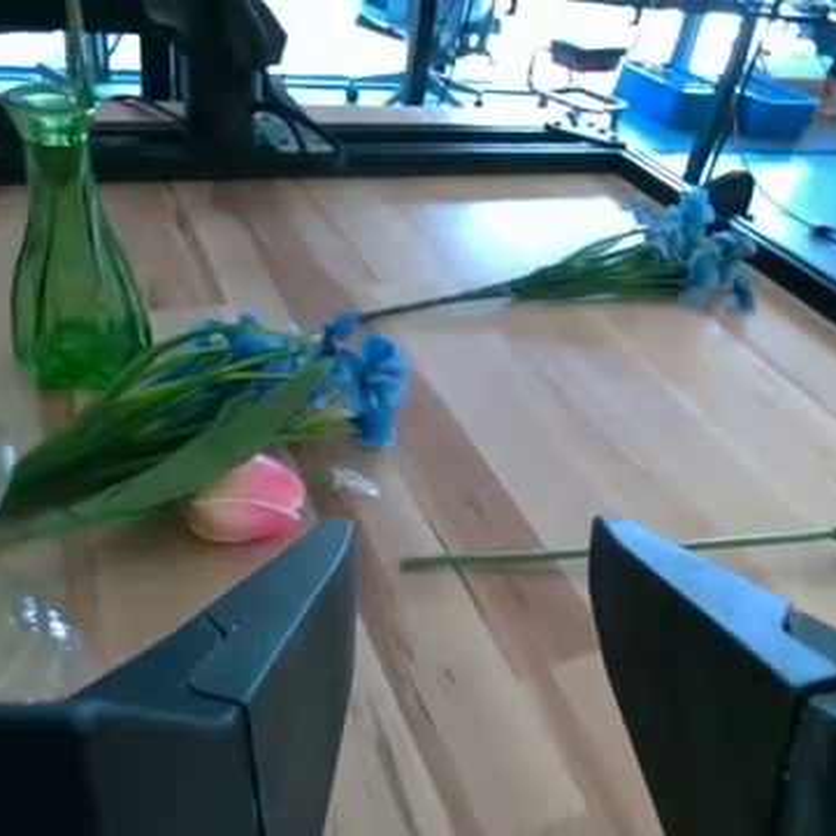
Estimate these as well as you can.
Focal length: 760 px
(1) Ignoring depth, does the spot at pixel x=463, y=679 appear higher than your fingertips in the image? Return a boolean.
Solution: False.
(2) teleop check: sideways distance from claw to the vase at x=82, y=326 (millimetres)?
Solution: 164 mm left, more or less.
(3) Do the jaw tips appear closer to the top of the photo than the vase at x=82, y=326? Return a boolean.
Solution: False.
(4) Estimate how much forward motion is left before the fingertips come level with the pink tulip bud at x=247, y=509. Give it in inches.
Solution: I'd say 6.3 in.
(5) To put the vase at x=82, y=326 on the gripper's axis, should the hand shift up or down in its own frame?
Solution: For pointing at the vase at x=82, y=326, the required vertical shift in the gripper's frame is down.
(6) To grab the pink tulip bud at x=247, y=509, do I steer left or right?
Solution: Should be left.
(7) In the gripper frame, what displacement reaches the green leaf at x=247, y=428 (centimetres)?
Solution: The gripper should go 7.2 cm left, 4.2 cm down and 15.8 cm forward.
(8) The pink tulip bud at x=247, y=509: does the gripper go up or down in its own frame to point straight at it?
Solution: Move down.
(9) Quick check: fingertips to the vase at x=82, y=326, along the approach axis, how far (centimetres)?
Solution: 24.3 cm ahead.
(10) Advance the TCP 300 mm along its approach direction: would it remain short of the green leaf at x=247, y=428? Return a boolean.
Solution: False
